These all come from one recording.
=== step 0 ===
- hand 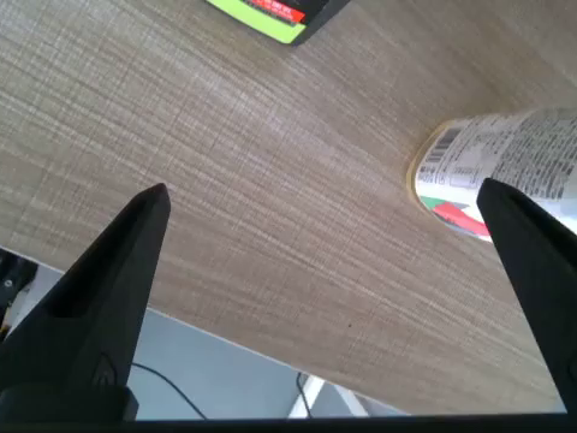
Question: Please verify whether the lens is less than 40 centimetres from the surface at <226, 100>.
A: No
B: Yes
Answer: B

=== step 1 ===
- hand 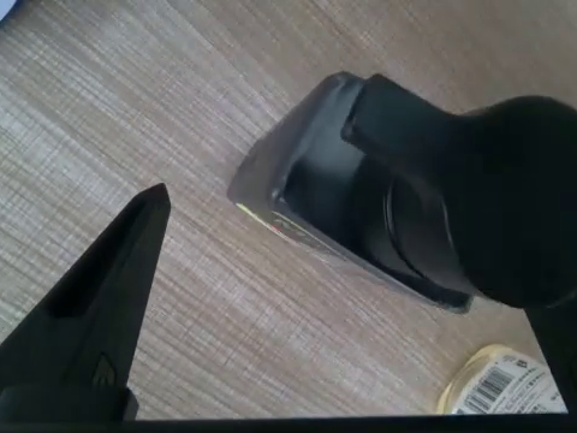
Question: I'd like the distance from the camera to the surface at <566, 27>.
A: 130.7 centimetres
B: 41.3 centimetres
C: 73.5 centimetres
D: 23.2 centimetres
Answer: D

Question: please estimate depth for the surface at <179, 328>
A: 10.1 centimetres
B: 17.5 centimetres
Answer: B

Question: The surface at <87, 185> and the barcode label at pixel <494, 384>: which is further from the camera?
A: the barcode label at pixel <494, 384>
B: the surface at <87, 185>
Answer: A

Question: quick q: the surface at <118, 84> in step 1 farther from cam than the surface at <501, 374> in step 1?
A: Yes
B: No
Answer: B

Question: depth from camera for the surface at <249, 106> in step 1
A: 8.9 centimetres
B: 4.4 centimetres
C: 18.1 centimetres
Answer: C

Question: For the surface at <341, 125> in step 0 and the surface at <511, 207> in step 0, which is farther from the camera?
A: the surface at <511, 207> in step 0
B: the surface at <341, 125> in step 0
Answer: B

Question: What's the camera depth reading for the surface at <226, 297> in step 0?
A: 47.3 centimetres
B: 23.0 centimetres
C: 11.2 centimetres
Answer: B

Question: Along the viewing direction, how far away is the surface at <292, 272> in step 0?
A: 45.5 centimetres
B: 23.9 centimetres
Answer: B

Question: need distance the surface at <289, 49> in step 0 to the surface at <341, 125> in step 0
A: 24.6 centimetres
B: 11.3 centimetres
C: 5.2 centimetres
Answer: C

